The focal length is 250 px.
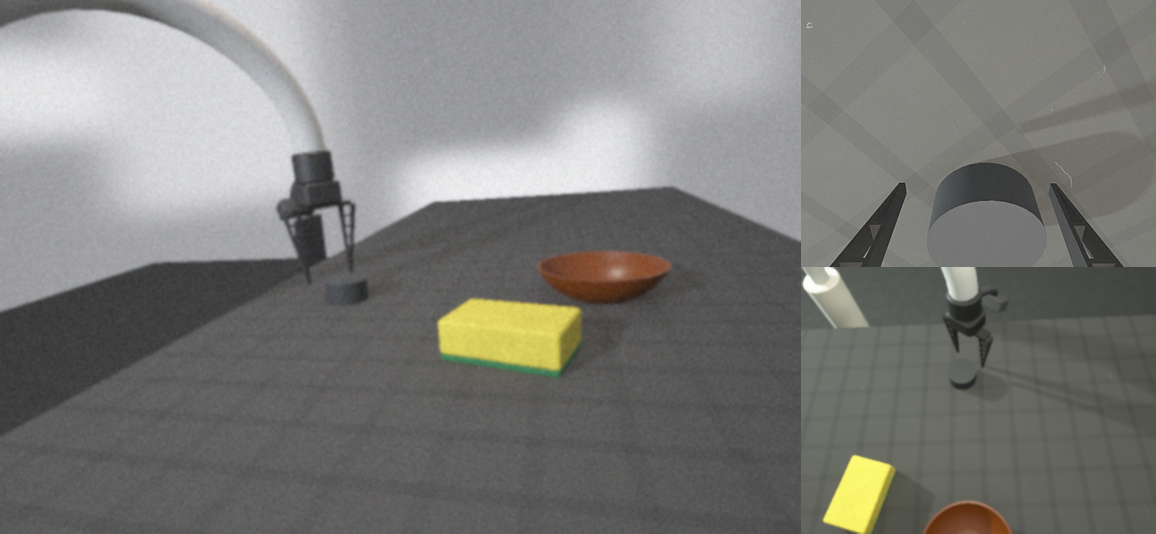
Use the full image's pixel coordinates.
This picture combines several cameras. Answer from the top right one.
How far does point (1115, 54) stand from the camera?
107mm

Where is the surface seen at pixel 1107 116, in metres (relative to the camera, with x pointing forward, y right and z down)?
(0.122, 0.063, -0.008)

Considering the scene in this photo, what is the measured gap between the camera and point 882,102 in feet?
0.379

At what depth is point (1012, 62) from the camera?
0.355 ft

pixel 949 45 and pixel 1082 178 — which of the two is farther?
pixel 1082 178

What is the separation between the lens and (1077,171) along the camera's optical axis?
0.450 feet

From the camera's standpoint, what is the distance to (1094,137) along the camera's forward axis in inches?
5.00

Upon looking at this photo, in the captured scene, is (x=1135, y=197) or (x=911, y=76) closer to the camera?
(x=911, y=76)

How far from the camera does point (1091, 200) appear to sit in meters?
0.148

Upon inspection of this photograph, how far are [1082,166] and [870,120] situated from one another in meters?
0.113

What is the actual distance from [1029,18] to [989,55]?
2.1 centimetres

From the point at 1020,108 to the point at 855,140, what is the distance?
0.083 m

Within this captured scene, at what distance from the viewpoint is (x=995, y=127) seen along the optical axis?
123 mm

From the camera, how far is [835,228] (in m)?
0.154

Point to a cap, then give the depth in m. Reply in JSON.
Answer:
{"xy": [985, 220], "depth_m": 0.113}

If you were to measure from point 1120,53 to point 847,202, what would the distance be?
161mm

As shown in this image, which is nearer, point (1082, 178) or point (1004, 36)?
point (1004, 36)

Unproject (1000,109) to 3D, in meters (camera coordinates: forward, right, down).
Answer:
(0.119, 0.011, -0.011)
